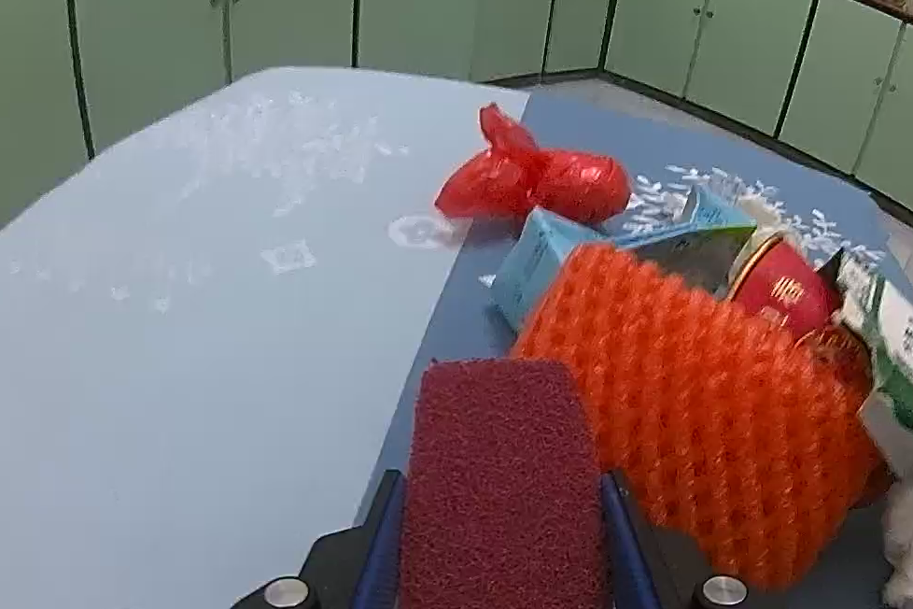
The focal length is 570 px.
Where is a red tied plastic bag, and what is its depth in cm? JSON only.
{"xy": [532, 181], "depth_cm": 27.6}
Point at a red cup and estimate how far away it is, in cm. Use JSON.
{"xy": [784, 293], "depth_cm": 18.1}
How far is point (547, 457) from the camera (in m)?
0.120
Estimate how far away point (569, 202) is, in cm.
27.0
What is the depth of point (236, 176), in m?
0.317
